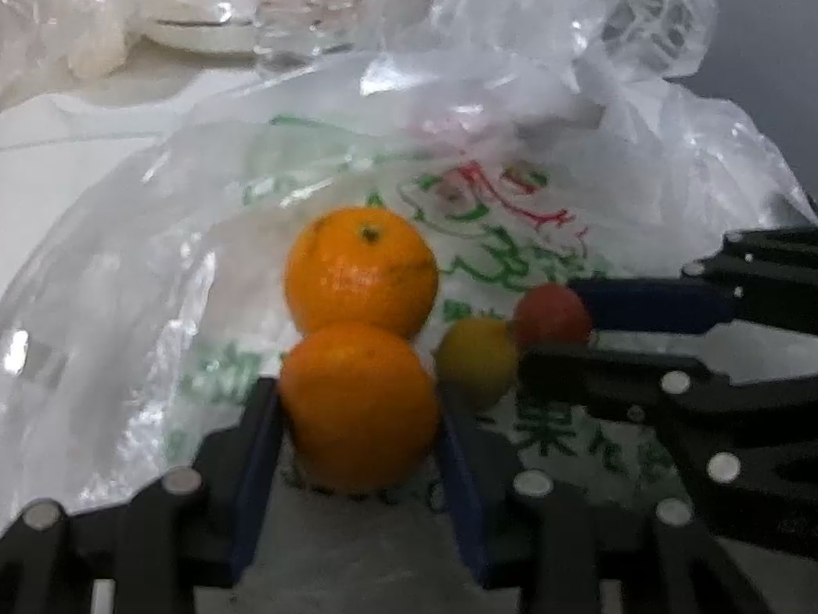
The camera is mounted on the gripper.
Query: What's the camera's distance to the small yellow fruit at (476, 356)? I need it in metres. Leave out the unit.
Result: 0.127
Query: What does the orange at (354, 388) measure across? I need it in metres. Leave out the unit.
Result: 0.033
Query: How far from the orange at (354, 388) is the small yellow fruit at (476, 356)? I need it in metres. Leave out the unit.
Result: 0.044
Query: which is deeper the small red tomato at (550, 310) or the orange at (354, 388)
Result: small red tomato
